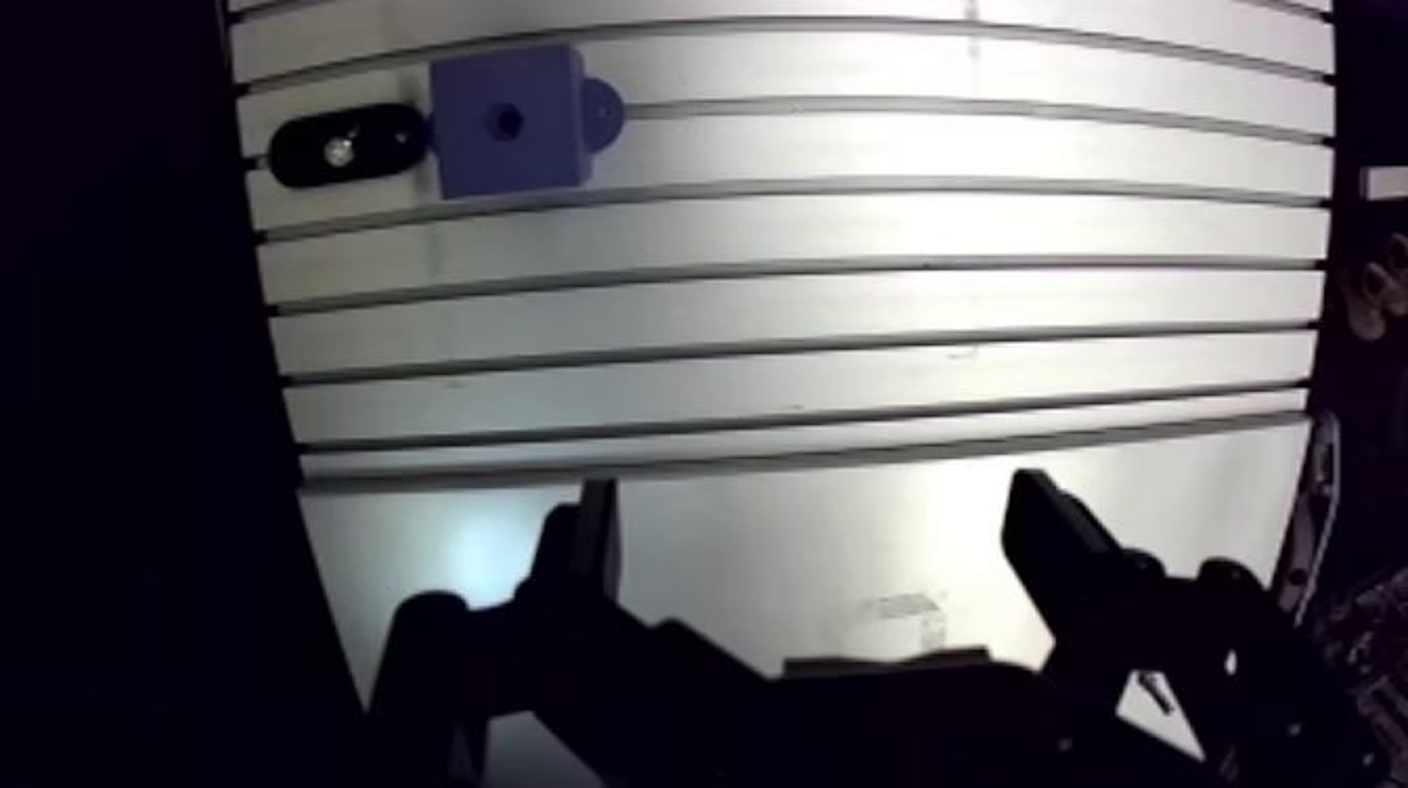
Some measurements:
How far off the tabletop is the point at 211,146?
about 1.5 centimetres
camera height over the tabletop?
about 48.4 centimetres
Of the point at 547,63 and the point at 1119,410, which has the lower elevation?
the point at 1119,410
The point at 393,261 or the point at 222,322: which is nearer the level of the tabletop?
the point at 393,261
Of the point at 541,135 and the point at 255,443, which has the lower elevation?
the point at 255,443
